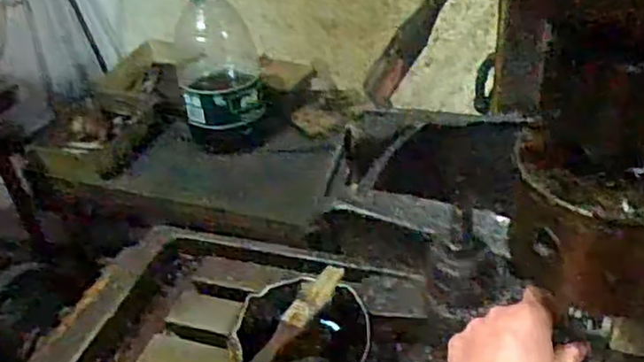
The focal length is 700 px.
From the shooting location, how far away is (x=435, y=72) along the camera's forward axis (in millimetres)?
1752

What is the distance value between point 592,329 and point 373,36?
1397mm

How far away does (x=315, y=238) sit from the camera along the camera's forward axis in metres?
0.70

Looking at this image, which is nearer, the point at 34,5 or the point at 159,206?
the point at 159,206

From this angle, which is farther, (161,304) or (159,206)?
(159,206)

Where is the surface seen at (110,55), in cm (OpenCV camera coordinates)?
(-55.4, -32.8, 189.7)

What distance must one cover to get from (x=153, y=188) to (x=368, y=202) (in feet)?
3.03

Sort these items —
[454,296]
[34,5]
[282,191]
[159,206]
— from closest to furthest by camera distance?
1. [454,296]
2. [159,206]
3. [282,191]
4. [34,5]

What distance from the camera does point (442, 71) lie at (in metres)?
1.75

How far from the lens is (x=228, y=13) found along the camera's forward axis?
1.47 meters

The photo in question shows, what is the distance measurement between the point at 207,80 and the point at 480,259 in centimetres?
107.0

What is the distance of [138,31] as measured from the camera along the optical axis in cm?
190.7

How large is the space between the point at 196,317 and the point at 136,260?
0.274 feet

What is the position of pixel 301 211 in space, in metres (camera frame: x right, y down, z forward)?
(-0.042, 0.063, 1.453)

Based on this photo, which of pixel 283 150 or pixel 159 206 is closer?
pixel 159 206

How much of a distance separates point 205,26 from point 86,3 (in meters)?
0.55

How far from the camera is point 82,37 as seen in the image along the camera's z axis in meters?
1.85

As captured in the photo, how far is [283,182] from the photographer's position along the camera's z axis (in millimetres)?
1491

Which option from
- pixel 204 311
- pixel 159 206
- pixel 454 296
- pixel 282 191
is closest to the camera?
pixel 454 296

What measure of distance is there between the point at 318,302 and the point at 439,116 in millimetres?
368

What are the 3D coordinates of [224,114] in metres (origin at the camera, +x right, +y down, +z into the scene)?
(-0.204, -0.139, 1.501)

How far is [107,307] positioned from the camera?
621mm

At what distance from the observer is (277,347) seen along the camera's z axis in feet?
1.61
